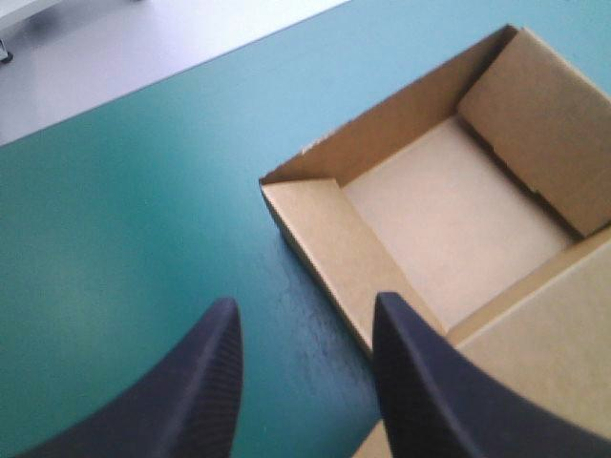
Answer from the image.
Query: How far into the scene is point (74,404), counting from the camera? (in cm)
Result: 45.2
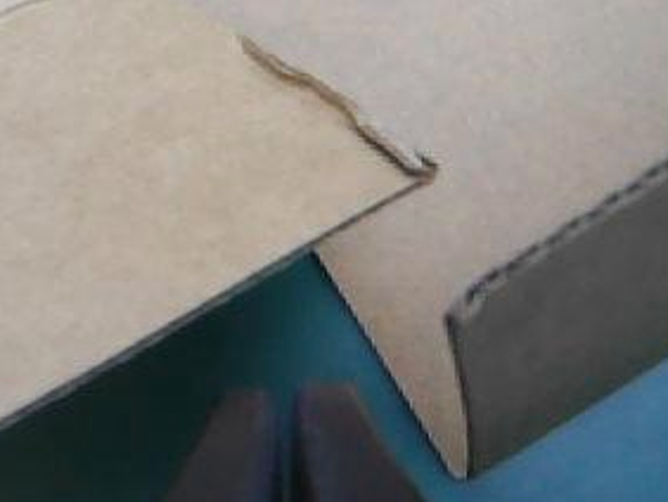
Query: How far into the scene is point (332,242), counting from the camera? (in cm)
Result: 20.8
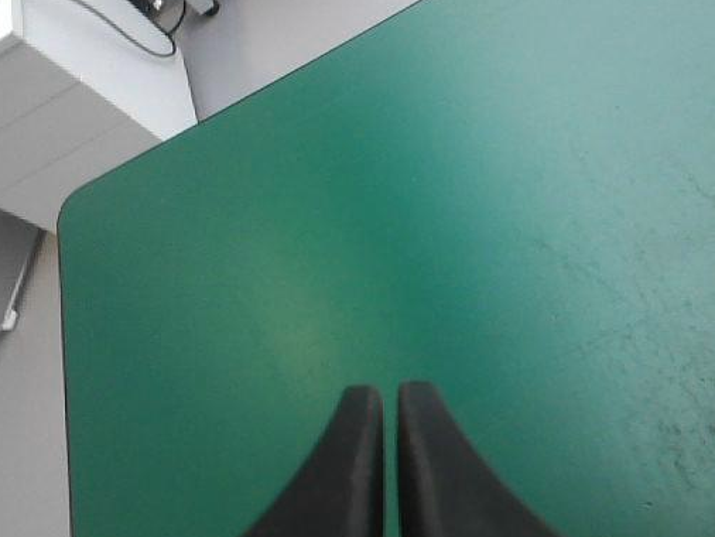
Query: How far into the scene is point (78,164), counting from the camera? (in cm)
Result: 164.6
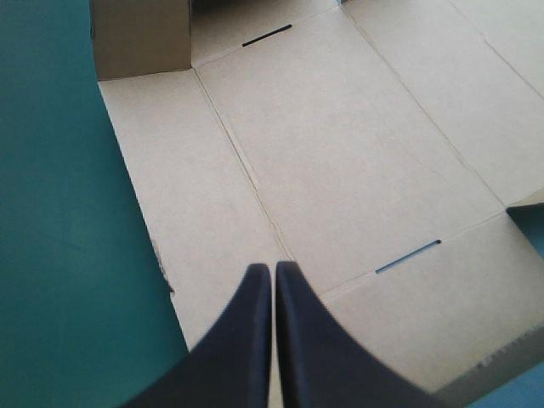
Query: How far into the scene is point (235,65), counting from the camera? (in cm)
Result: 46.2
